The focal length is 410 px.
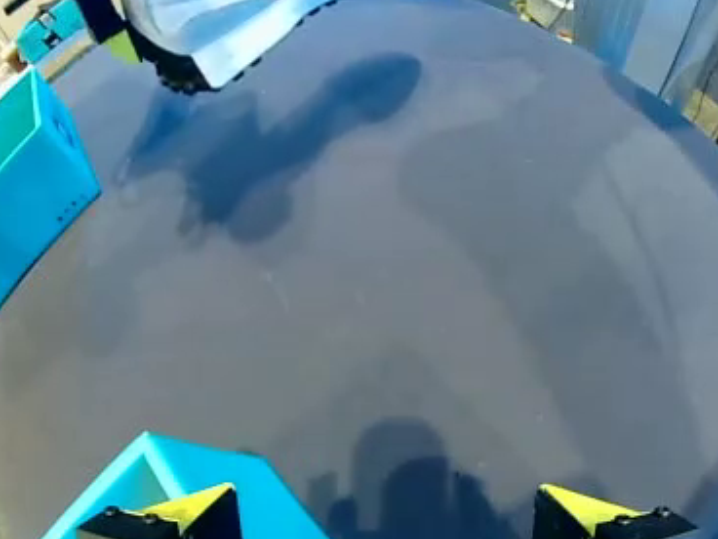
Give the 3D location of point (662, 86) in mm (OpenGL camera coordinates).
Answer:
(652, 444, -672)

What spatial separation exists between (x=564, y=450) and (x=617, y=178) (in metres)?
0.283

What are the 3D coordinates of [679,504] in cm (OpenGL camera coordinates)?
(25.3, -17.4, -21.0)

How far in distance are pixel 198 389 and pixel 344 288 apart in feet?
0.494

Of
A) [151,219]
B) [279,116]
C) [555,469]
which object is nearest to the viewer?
[555,469]

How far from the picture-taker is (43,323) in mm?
387

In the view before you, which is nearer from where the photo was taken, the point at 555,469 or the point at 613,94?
the point at 555,469

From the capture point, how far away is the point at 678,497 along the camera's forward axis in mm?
214

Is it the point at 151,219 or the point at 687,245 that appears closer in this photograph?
the point at 687,245

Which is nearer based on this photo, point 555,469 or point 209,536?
point 209,536

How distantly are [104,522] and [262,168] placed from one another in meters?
0.402

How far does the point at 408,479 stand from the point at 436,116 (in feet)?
1.196

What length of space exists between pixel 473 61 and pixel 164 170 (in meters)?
0.408

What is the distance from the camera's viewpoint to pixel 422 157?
0.402 m

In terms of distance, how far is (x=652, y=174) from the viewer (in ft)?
1.191

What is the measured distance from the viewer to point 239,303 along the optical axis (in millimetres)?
350

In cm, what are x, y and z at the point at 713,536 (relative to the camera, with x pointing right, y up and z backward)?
(29.0, -20.4, -18.7)

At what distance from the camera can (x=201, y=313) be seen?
0.352 metres

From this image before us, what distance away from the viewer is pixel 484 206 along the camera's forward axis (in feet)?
1.194

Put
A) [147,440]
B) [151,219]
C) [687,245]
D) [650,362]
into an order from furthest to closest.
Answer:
1. [151,219]
2. [687,245]
3. [650,362]
4. [147,440]

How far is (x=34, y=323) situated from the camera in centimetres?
39.1

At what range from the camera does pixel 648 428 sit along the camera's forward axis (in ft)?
0.809

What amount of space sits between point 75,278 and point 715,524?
2.280ft
